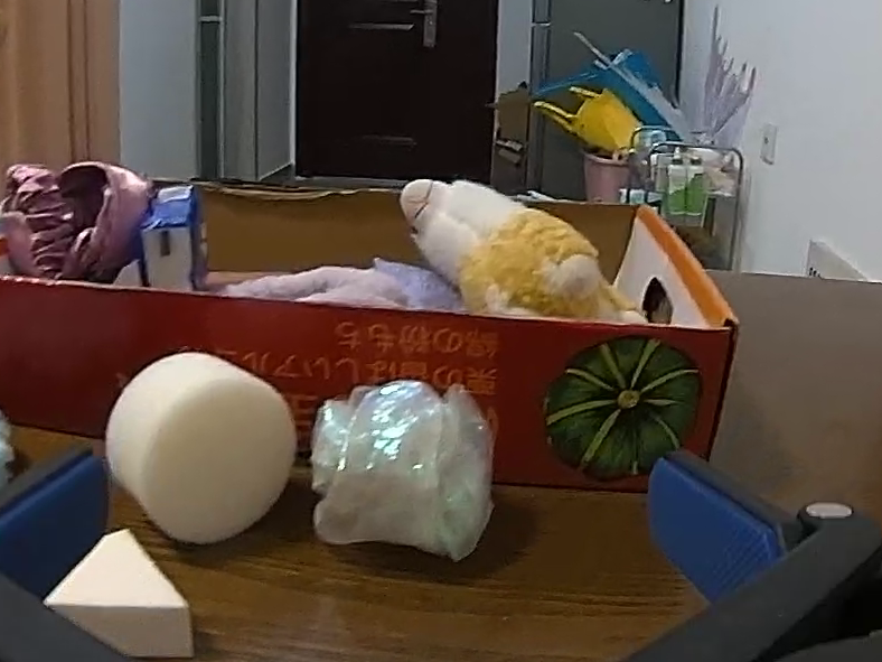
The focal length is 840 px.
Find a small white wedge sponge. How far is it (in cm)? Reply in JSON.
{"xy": [127, 608], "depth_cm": 21.0}
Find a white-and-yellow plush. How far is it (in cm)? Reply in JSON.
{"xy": [518, 266], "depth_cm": 35.3}
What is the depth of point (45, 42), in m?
0.546
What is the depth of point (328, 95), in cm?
495.0
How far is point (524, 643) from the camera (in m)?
0.228
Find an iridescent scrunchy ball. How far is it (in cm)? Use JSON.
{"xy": [406, 468], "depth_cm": 25.3}
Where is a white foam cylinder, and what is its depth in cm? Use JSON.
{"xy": [198, 446], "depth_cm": 26.0}
